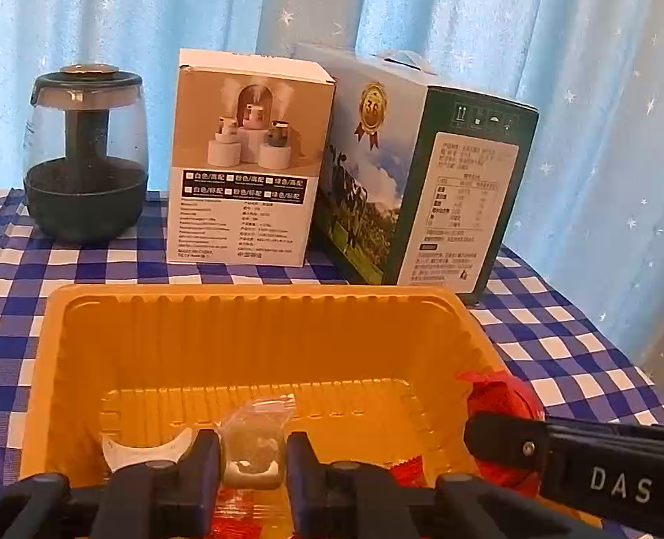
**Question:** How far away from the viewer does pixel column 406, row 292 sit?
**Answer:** about 354mm

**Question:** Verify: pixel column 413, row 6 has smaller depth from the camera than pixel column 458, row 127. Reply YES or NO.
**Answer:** NO

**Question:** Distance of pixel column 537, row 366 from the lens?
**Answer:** about 432mm

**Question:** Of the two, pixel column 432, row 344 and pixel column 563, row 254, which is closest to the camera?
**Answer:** pixel column 432, row 344

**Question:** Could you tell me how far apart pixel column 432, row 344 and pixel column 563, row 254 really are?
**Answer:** about 630mm

